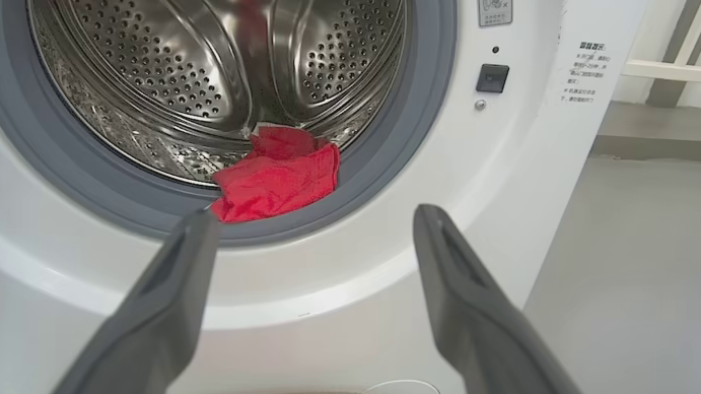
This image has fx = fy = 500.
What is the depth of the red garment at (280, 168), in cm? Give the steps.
True size ≈ 11.5 cm
Opposite edges: (215, 180), (339, 159)
Apparent size = sqrt((339 - 215)^2 + (180 - 159)^2) = 126 px
Depth = focal length * true size / apparent size = 500 * 11.5 / 126 = 45.6 cm
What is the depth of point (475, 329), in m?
0.07
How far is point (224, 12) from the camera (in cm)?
68.4
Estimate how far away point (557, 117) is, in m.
0.39
